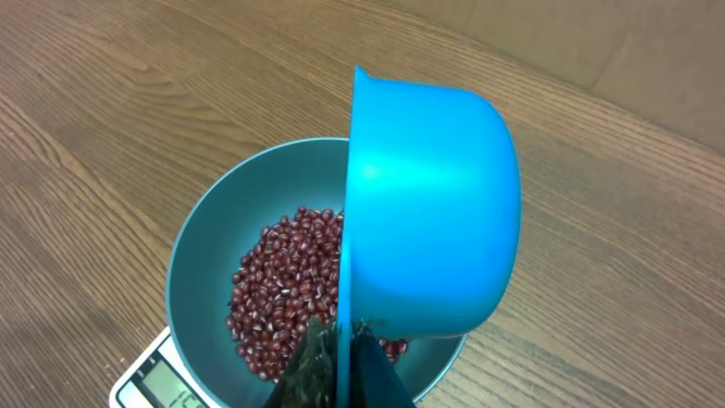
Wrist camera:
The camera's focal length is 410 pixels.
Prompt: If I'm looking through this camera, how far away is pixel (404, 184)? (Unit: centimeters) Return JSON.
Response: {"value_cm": 9.3}

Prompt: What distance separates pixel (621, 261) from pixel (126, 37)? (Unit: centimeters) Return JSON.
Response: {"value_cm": 55.7}

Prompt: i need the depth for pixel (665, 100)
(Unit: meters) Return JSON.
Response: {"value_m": 0.386}

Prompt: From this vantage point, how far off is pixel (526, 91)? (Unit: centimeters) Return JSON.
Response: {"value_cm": 42.4}

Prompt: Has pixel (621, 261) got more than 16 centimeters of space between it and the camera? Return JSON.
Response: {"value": true}

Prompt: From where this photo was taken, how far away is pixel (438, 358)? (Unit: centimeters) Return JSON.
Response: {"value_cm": 21.5}

